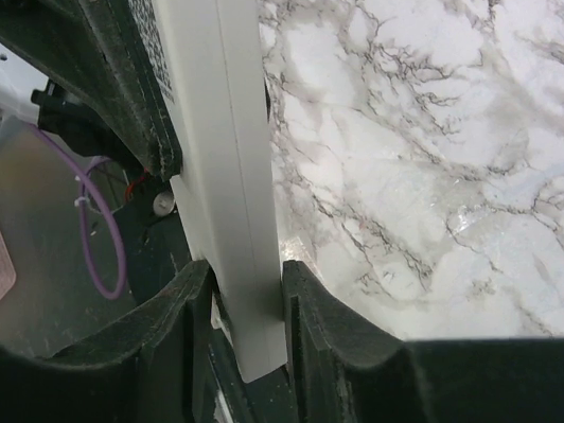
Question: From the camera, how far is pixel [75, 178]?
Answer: 530 millimetres

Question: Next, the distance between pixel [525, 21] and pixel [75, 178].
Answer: 519 millimetres

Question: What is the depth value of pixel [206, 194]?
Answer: 98 millimetres

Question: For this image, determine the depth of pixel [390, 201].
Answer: 361 millimetres

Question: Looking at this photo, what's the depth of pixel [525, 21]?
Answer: 361 millimetres

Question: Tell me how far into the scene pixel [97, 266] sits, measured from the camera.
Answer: 475 millimetres

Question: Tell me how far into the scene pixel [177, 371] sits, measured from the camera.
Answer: 98 millimetres

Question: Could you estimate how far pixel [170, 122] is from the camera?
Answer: 93 millimetres

